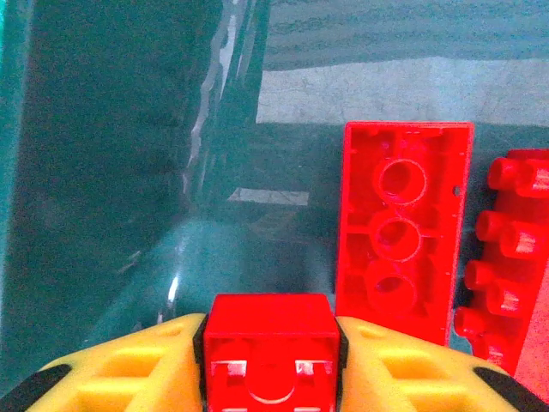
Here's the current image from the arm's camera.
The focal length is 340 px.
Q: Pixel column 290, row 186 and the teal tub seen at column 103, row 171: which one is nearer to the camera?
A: The teal tub seen at column 103, row 171 is closest.
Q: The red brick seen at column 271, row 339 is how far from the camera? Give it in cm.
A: Close to 8.1 centimeters.
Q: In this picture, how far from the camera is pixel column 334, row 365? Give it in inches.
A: That's 3.2 inches.
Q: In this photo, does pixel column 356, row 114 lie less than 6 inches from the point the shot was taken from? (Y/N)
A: Y.
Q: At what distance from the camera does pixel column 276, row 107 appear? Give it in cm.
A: Close to 11.6 centimeters.
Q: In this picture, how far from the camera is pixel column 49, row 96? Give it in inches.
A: Roughly 2.6 inches.
